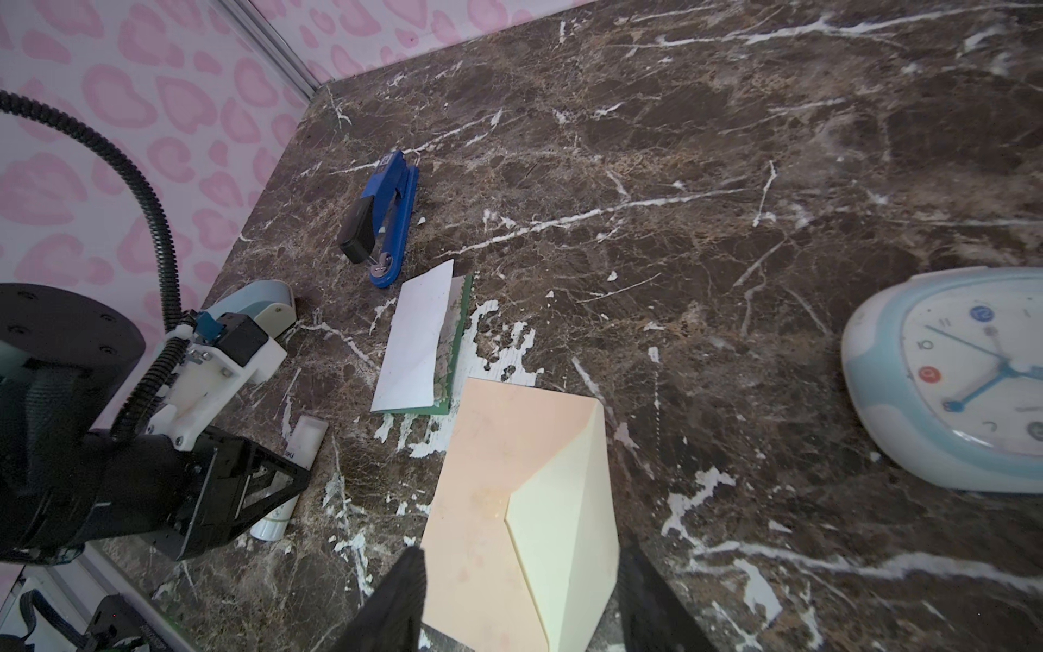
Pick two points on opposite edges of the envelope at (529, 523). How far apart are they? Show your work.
True span ~ 13.6 cm
Edges: (431, 508), (617, 538)
Span in pixels = sqrt((617 - 431)**2 + (538 - 508)**2) = 188 px
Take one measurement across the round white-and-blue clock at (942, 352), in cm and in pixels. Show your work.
True span ~ 9.7 cm
Edges: (942, 271), (942, 486)
Span in pixels = 486 - 271 = 215 px
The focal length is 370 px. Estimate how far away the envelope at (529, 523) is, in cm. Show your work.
Depth = focal length * true span / span in pixels = 370 * 13.6 / 188 = 26.8 cm
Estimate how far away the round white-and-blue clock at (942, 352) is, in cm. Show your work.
Depth = focal length * true span / span in pixels = 370 * 9.7 / 215 = 16.7 cm
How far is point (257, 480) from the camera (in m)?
0.306
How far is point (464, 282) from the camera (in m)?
0.349
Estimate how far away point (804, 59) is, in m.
0.294
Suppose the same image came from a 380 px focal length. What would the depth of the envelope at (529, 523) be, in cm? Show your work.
Depth = focal length * true span / span in pixels = 380 * 13.6 / 188 = 27.5 cm
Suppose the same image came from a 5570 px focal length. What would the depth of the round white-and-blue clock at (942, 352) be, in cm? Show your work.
Depth = focal length * true span / span in pixels = 5570 * 9.7 / 215 = 251.3 cm
